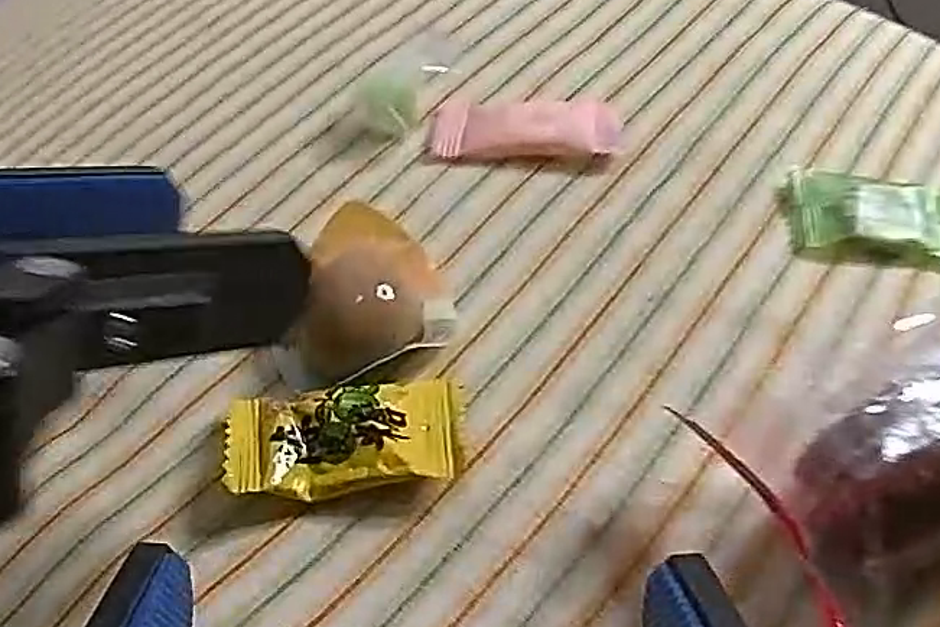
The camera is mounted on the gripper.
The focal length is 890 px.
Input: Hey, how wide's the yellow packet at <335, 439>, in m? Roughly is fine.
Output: 0.02 meters
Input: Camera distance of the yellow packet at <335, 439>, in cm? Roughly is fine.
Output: 17 centimeters
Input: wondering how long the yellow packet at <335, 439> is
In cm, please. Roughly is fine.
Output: 5 centimeters
